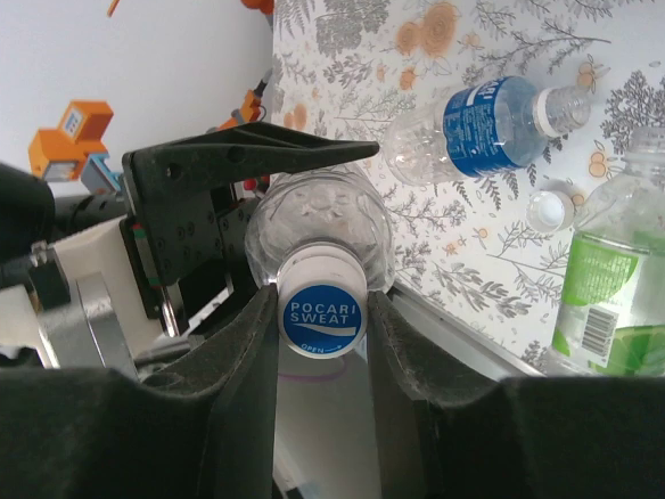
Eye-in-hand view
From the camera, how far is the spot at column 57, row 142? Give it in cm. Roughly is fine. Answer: Roughly 64 centimetres
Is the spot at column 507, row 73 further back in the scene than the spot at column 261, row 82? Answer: No
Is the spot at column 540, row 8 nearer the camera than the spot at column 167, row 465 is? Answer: No
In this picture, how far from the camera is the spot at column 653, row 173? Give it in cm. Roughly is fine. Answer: Roughly 26 centimetres
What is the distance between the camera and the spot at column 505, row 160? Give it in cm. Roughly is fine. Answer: Roughly 30 centimetres
